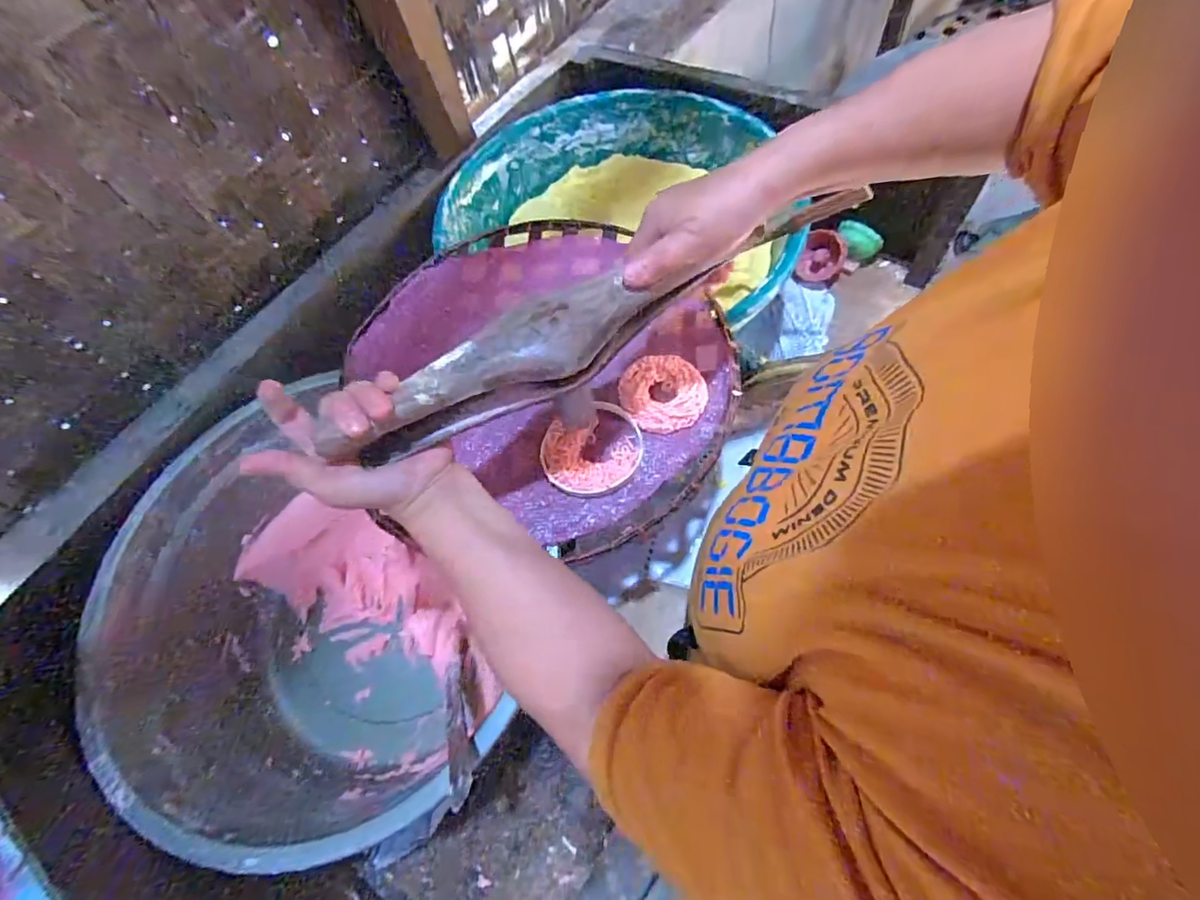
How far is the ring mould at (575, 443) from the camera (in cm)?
45.5
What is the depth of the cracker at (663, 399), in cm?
47.3
